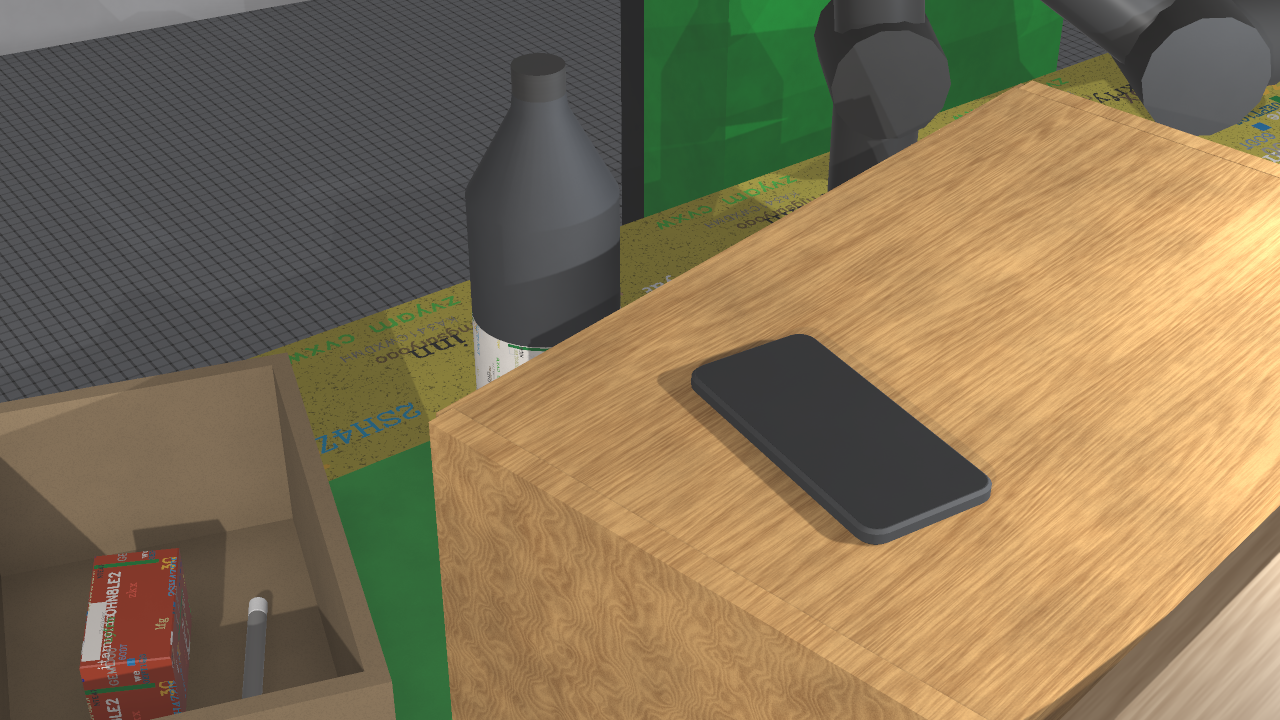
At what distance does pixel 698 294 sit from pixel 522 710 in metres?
0.222

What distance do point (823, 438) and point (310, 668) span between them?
1.279 feet

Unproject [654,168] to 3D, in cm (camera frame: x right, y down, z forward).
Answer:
(1.7, -22.9, 215.9)

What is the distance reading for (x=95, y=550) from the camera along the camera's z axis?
1.112 metres

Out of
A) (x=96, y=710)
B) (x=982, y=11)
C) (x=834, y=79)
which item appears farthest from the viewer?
(x=982, y=11)

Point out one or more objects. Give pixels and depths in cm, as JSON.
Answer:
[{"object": "phone", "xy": [841, 438], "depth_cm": 78.9}]

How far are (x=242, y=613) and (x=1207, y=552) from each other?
58.0cm

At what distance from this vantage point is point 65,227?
3.233m

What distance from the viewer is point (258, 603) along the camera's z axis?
106.3cm

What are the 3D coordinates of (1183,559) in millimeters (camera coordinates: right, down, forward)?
(221, 81, 733)

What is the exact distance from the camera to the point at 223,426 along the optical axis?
3.590 ft

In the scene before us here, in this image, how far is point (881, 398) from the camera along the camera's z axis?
2.672 ft

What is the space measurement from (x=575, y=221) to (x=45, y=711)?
0.401 m

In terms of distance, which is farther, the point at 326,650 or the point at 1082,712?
the point at 326,650

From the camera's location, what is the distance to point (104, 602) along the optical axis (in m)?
0.998

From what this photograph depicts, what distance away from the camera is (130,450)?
1.082m

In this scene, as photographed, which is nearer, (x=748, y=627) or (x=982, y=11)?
(x=748, y=627)

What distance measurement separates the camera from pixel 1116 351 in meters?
0.861
